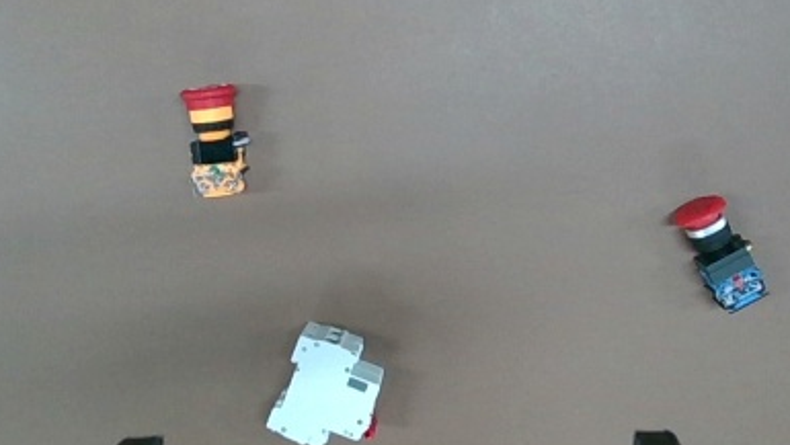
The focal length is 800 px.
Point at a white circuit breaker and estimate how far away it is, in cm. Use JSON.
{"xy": [331, 392], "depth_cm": 56.0}
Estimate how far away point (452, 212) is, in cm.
58.2
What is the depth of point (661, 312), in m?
0.59
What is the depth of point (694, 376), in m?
0.59
